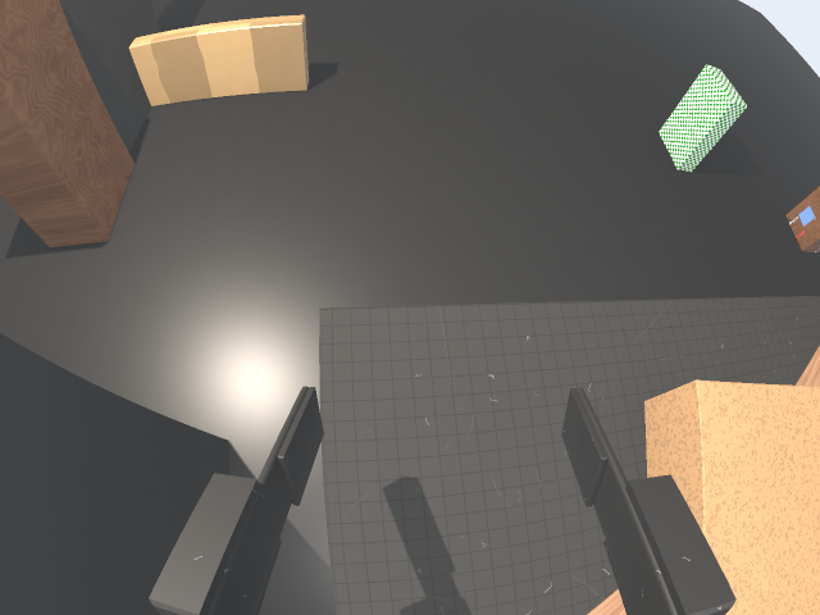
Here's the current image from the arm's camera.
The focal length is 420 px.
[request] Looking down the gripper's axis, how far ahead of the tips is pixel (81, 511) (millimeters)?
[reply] 61 mm
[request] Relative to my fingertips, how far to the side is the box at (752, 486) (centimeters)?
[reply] 15.1 cm to the right
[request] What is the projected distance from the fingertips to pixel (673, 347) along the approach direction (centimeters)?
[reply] 8.6 cm
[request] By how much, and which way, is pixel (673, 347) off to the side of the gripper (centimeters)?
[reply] 14.2 cm to the right
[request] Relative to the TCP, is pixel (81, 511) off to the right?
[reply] No
